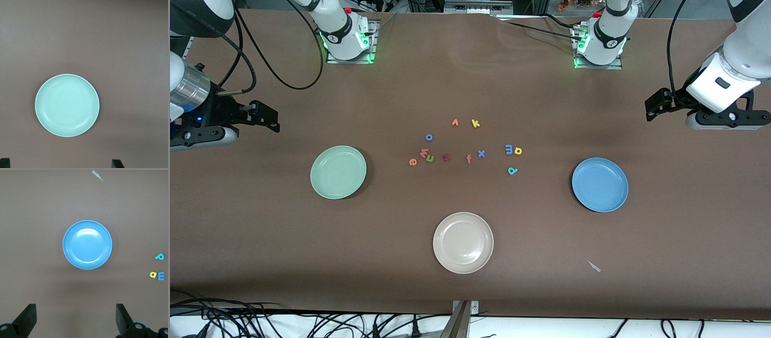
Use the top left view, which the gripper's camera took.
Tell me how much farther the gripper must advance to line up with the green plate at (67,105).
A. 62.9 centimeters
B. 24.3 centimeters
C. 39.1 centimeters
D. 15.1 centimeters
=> C. 39.1 centimeters
